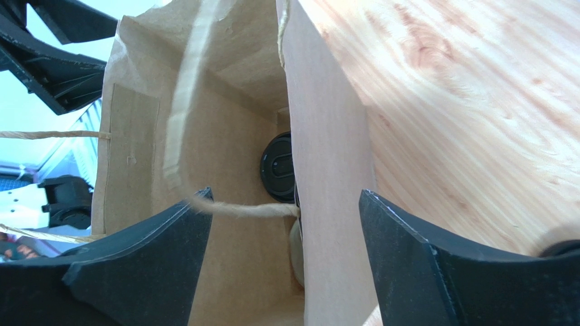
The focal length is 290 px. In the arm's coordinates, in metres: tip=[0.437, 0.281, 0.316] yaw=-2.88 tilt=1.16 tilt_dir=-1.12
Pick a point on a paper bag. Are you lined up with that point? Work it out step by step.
Paper bag: at (248, 289)
Spot straight below the gripper: (367, 219)
Offset right in the picture: about -0.113 m
Offset up in the picture: about -0.078 m
Picture right, in the arm's axes = (cos(yaw), sin(yaw)) = (cos(-2.88), sin(-2.88)) = (-0.966, -0.259)
Picture up, in the arm's axes = (-sin(yaw), cos(yaw)) = (0.259, -0.966)
Move = offset right * picture right + offset up * picture up = -0.113 * (-0.966, -0.259) + (-0.078) * (0.259, -0.966) = (0.089, 0.105) m
Target = tip + move = (0.437, 0.281) + (0.089, 0.105) = (0.526, 0.386) m
Distance to move = sqrt(0.089^2 + 0.105^2) = 0.138 m
Lined up (within 0.02 m)? 0.138 >= 0.02, so no
